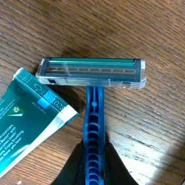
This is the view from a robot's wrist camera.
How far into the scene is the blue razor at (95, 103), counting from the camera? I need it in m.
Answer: Roughly 0.082 m from the viewpoint.
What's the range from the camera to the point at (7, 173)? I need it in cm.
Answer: It's about 10.1 cm away.
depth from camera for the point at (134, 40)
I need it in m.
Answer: 0.080 m from the camera.
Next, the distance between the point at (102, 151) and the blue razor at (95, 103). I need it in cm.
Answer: About 2.6 cm apart.
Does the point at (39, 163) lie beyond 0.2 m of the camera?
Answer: no
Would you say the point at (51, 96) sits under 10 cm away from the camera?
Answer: yes
